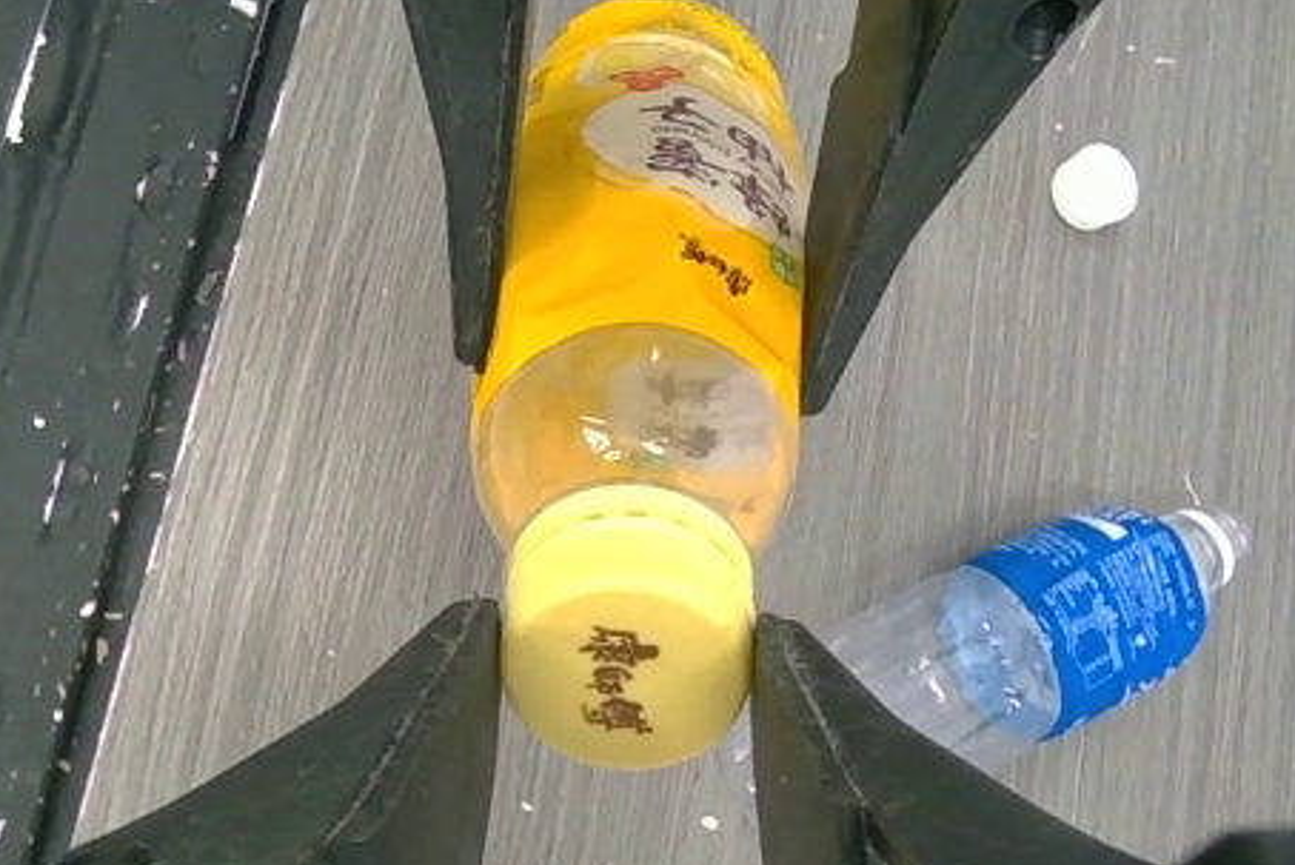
1. In OpenGL-style texture coordinates with v = 0 at the bottom of the image, which has the greater v, the yellow cap at 631,566 or the small white cap at 1093,186?
the small white cap
2. Passing an item from the spot of the orange juice bottle at 640,421 to the spot of the small white cap at 1093,186, which image direction does it move: right or left?
right
3. When the yellow cap at 631,566 and the small white cap at 1093,186 are slid together sideways, which edge of the small white cap at 1093,186 makes contact, right or left?
left
4. If the two objects were slid sideways until they lined up along the camera's line of sight, which would block the other from view, the yellow cap at 631,566 or the small white cap at 1093,186?
the yellow cap
